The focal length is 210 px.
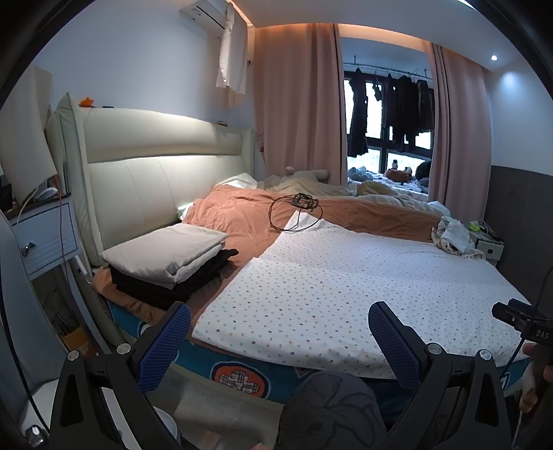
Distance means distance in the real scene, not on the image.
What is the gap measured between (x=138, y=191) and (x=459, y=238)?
5.664 feet

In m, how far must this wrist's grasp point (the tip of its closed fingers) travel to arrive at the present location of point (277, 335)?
0.34

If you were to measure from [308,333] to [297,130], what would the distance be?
1870 millimetres

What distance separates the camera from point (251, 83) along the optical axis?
68.54 inches

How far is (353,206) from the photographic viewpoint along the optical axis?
47.44 inches

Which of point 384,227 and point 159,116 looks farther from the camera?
point 384,227

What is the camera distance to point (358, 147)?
2111mm

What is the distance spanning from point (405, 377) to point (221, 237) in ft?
2.01

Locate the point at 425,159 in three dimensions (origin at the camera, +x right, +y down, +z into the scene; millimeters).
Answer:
(2045, -1123, 2277)

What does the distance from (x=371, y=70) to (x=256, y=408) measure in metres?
3.11

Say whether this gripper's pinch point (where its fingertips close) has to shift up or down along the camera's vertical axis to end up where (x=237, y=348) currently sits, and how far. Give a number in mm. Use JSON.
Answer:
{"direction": "down", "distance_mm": 191}

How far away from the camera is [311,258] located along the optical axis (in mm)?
815

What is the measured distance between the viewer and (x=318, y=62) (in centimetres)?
147.6

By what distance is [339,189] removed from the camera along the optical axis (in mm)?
1630

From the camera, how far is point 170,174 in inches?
39.93

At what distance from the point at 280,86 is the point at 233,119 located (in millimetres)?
581

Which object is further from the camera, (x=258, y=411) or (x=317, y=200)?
(x=317, y=200)

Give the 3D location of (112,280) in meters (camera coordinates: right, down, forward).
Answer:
(-0.497, 0.118, 0.490)

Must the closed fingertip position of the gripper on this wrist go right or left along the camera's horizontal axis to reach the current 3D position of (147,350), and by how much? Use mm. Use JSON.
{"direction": "left", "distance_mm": 55}

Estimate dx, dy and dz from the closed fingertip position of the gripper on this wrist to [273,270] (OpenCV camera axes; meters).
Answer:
(-0.015, 0.060, 0.565)

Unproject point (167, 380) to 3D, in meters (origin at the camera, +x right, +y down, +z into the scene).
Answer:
(-0.450, 0.567, 0.650)

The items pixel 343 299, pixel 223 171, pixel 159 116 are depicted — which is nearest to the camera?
pixel 343 299

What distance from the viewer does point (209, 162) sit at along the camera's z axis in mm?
1401

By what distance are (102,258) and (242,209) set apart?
77.9 cm

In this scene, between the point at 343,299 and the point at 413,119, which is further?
the point at 413,119

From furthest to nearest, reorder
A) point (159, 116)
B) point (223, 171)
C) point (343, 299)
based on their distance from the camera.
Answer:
point (223, 171), point (159, 116), point (343, 299)

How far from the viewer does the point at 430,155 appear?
2.24 m
